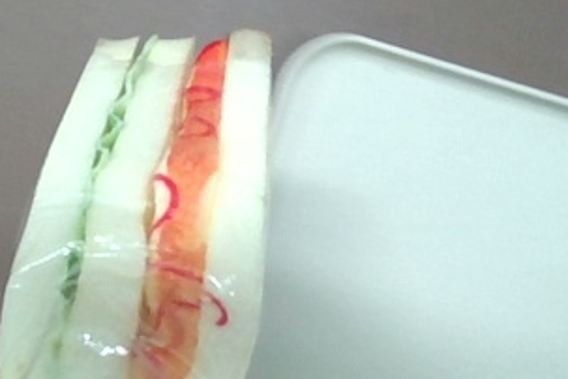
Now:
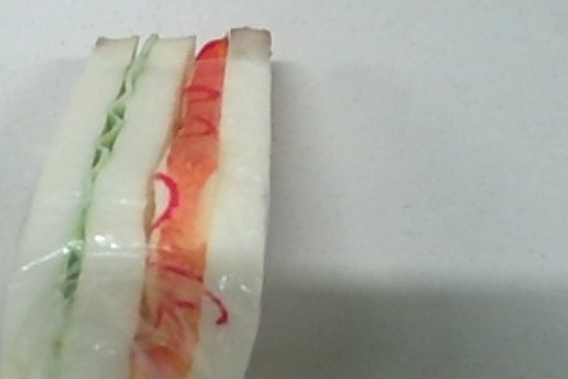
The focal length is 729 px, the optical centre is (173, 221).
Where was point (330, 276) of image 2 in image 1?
[510, 376]
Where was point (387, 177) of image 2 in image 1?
[557, 331]
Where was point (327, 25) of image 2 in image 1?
[551, 242]
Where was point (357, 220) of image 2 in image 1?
[534, 350]
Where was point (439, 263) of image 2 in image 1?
out of view
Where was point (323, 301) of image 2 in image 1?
out of view
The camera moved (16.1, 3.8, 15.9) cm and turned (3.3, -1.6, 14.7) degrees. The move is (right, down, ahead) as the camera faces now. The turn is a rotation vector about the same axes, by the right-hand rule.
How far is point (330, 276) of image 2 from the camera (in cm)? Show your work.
Same point in image 1: (510, 376)
Lens distortion: small
Corrected for the turn = (510, 376) rotated by (-3.3, 1.6, -14.7) degrees = (573, 326)
Parallax in x = 573 - 330 = 243 px
Pixels from centre = 573 - 173 = 400 px
Depth = (focal length × move right - pixels from centre × move ahead) / parallax = (729 × 16.1 - 400 × 15.9) / 243 = (11736.9 - 6360) / 243 = 5376.9 / 243 = 22.1 cm
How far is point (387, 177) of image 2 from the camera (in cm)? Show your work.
Same point in image 1: (557, 331)
Lens distortion: small
Corrected for the turn = (557, 331) rotated by (-3.3, 1.6, -14.7) degrees = (607, 269)
Parallax in x = 607 - 387 = 220 px
Pixels from centre = 607 - 173 = 434 px
Depth = (focal length × move right - pixels from centre × move ahead) / parallax = (729 × 16.1 - 434 × 15.9) / 220 = (11736.9 - 6900.6) / 220 = 4836.3 / 220 = 22.0 cm
